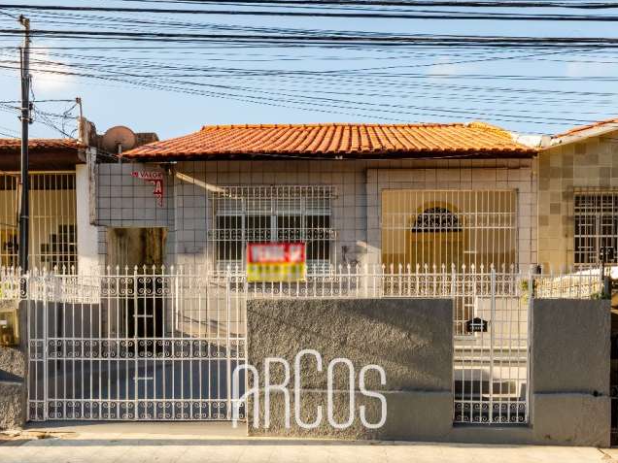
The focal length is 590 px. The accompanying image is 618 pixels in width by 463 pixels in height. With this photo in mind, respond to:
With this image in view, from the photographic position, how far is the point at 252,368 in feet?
20.4

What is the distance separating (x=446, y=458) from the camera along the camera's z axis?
5689 mm

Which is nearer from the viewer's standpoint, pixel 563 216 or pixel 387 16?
pixel 387 16

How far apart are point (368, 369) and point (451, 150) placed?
439 centimetres

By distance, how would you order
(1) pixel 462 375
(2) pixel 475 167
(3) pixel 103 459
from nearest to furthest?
(3) pixel 103 459 < (1) pixel 462 375 < (2) pixel 475 167

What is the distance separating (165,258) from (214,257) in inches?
36.3

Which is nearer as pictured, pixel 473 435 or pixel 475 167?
pixel 473 435

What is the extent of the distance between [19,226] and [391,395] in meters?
6.08

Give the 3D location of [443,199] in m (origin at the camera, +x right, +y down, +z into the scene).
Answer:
(2.29, -0.55, 10.12)

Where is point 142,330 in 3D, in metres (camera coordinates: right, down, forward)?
(-3.19, 1.90, 11.38)

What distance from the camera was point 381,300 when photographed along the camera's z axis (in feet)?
20.2

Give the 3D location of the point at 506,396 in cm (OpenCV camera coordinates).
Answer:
(224, 187, 673)

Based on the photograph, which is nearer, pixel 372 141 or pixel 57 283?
pixel 57 283

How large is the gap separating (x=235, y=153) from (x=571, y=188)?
218 inches

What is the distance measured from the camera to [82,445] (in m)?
5.96

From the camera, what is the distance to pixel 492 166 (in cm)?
971

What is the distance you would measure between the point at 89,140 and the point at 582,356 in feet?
29.0

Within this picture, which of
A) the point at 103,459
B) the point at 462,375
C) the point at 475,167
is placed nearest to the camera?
the point at 103,459

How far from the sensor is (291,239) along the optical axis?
984cm

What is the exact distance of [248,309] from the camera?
6219 mm

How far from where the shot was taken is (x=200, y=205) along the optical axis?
984 cm

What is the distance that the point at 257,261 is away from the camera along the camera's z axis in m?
7.51

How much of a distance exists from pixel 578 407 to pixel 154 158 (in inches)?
270
